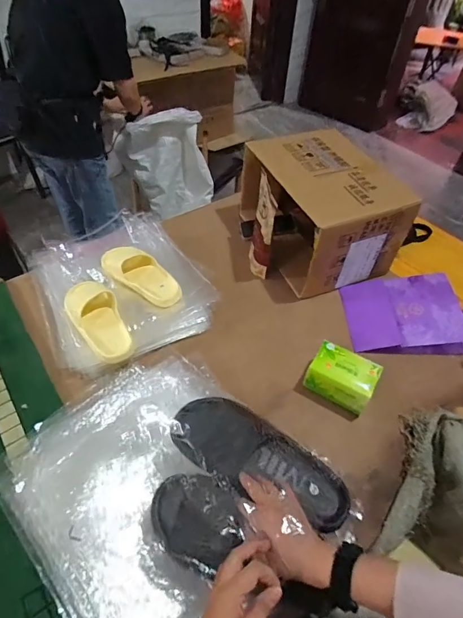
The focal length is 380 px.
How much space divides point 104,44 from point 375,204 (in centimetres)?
99.2

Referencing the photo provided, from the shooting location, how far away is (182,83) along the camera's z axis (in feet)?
7.289

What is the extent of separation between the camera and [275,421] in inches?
31.04

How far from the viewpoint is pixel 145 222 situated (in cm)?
102.6

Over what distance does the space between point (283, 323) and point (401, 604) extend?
23.57 inches

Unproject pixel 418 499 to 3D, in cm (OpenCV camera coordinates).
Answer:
(32.5, 33.1, 66.1)

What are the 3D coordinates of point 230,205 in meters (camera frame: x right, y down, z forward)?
(-0.003, -0.331, 1.213)

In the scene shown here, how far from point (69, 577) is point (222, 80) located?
2.325 m

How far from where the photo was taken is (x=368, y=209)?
2.672 ft

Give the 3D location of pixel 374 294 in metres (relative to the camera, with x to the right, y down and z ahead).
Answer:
(0.353, -0.037, 0.941)

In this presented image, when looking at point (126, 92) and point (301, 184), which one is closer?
point (301, 184)

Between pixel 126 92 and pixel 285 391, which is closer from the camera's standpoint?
pixel 285 391

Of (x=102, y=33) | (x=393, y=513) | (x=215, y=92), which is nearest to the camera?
(x=393, y=513)

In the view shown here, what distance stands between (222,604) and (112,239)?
850mm

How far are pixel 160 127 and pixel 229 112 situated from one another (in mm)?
964

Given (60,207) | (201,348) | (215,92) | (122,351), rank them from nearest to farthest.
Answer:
(122,351) < (201,348) < (60,207) < (215,92)

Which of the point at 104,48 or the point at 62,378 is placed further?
the point at 104,48

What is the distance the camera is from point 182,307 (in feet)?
2.924

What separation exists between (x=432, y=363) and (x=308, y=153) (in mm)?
584

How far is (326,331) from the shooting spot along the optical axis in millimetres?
897

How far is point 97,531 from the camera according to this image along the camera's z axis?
0.580 metres

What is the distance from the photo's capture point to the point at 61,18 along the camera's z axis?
1.130 metres

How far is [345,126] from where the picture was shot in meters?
2.594
